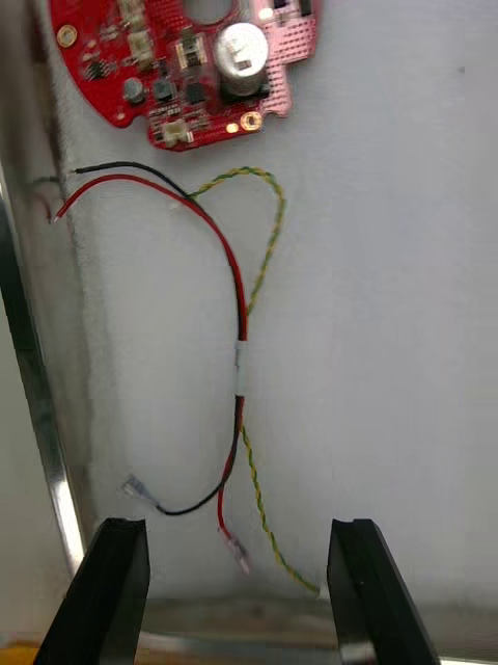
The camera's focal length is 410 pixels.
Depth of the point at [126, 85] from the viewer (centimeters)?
13.7 centimeters.
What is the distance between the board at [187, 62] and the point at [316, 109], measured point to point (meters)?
0.047 meters.
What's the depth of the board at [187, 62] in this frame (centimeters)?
13.8 centimeters.
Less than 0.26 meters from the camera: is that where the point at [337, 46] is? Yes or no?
Yes.
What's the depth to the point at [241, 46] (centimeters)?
12.3 centimeters.
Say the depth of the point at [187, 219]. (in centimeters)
16.0 centimeters.
